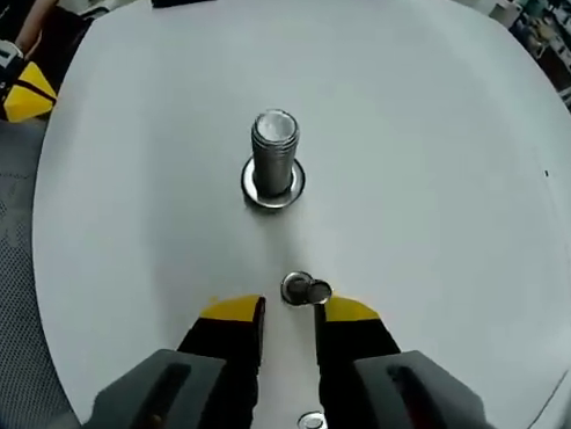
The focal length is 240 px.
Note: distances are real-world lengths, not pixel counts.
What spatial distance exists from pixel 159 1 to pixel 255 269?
1.227 ft

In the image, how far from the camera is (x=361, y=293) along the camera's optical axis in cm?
13.9

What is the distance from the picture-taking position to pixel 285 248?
5.68 inches

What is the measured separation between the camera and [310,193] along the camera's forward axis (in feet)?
0.510

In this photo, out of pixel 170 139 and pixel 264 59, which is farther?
pixel 264 59

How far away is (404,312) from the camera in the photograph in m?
0.137

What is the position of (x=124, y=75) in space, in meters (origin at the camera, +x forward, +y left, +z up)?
(0.178, 0.163, 0.136)

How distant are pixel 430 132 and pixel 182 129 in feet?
0.676

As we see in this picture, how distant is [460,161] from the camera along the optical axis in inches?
6.85

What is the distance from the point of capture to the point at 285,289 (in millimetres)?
132

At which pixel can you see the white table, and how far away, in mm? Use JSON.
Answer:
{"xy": [449, 146], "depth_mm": 178}

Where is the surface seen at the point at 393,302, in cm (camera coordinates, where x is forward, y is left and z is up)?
(13.9, -6.8, -5.7)

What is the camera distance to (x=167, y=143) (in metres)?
0.158

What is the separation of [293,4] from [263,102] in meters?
0.194

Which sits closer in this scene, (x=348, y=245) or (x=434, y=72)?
(x=348, y=245)

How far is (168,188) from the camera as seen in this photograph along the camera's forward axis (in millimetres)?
149

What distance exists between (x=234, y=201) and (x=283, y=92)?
9.8 centimetres

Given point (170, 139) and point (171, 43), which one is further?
point (171, 43)
